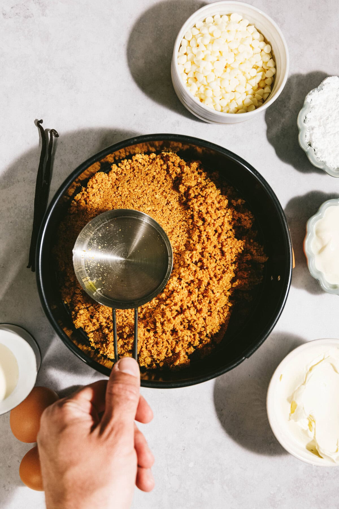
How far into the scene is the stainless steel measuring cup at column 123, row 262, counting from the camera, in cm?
31.8 centimeters
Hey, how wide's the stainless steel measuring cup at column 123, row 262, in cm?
7.7 centimeters
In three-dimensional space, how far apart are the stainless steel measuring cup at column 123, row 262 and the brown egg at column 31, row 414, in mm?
147 millimeters
